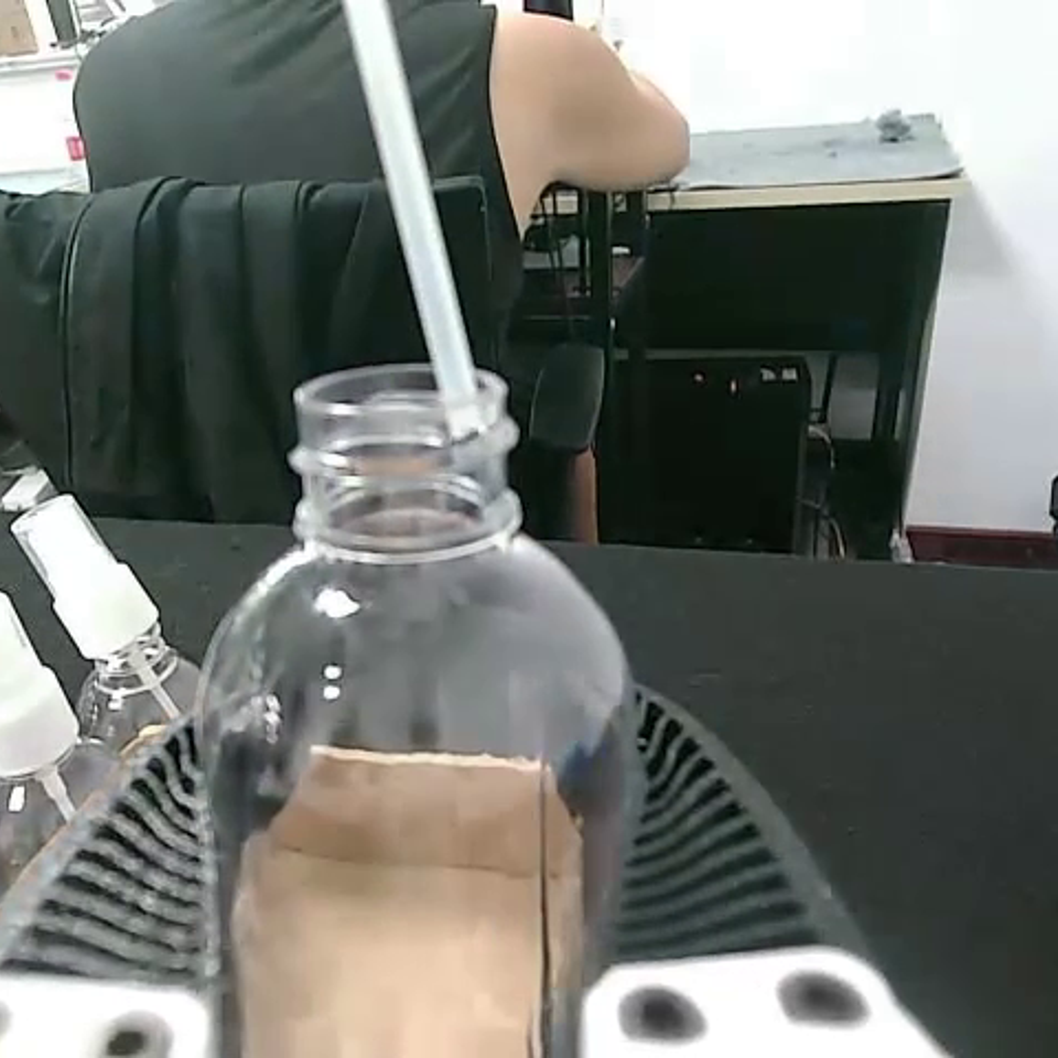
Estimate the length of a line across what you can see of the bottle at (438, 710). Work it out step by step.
Actual span ≈ 4.5 cm
Edge pixels: (203, 714), (631, 707)
Span in pixels = √((631 - 203)² + (714 - 707)²) = 428 px
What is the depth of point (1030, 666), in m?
0.37
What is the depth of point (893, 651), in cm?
38.3
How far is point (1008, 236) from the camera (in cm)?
154.9
